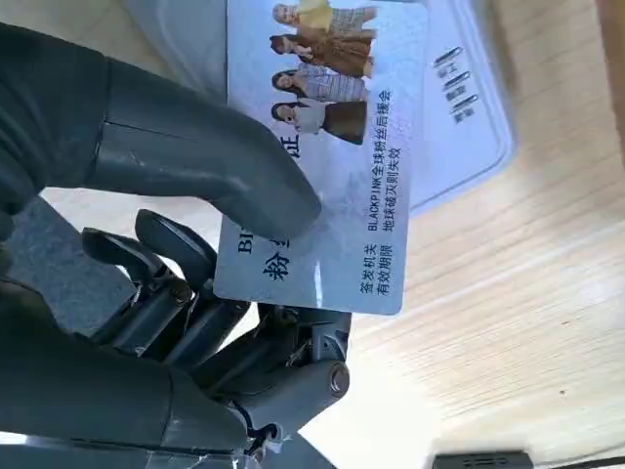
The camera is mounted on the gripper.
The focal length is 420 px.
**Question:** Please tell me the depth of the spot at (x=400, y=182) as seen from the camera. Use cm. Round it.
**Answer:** Estimated at 14 cm.

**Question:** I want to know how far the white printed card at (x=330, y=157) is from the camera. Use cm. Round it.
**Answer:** Depth: 14 cm.

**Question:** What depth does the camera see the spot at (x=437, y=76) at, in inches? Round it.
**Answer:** Maybe 5 in.

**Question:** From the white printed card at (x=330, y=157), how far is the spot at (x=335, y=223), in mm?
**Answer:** About 21 mm, straight-line.

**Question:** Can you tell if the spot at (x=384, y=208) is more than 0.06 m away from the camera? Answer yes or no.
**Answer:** Yes.

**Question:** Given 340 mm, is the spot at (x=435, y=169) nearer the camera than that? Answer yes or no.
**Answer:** Yes.

